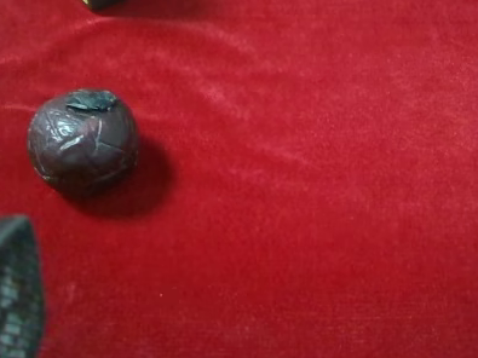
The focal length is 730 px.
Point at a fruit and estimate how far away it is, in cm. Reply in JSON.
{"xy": [84, 136], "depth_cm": 38.5}
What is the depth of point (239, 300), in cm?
38.3
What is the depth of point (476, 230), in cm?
41.5
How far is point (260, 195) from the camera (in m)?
0.424
